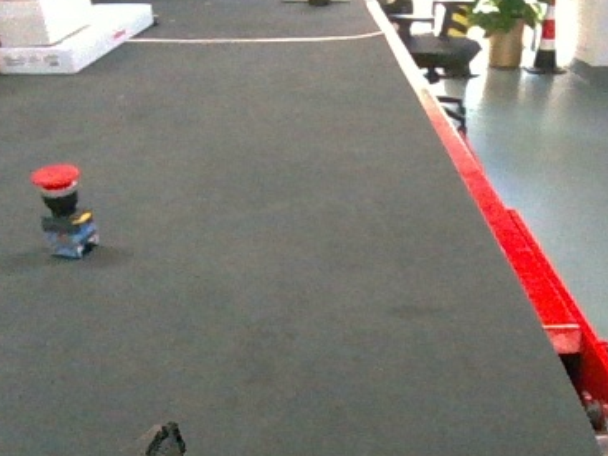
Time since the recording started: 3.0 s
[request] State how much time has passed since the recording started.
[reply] 3.0 s
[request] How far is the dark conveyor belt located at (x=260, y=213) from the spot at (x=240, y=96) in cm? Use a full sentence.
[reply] Between the dark conveyor belt located at (x=260, y=213) and the spot at (x=240, y=96), the distance is 47.2 cm.
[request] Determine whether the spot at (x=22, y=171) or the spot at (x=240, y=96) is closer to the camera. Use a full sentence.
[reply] Of the spot at (x=240, y=96) and the spot at (x=22, y=171), the one nearer the lens is the spot at (x=22, y=171).
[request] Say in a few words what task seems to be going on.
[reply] Probably picking up a red-topped push button
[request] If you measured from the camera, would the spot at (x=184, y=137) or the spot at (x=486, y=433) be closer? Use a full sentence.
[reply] Between the spot at (x=184, y=137) and the spot at (x=486, y=433), the one closer to the camera is the spot at (x=486, y=433).
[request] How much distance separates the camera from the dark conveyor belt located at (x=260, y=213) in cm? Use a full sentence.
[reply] The camera's distance to the dark conveyor belt located at (x=260, y=213) comes out to 72.7 cm.
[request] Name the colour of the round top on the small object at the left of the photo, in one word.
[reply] Red
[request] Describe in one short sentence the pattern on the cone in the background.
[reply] It has red and white bands.
